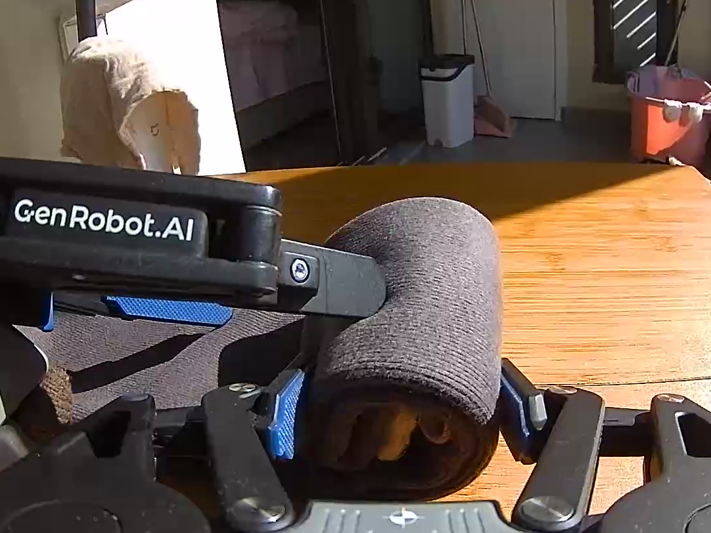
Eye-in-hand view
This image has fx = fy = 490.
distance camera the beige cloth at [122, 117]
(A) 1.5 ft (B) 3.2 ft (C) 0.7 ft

A

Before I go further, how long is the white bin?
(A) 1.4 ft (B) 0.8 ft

A

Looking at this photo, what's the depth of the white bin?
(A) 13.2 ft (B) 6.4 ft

B

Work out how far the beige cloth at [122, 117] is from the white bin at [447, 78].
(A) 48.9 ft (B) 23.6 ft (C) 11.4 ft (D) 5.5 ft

D

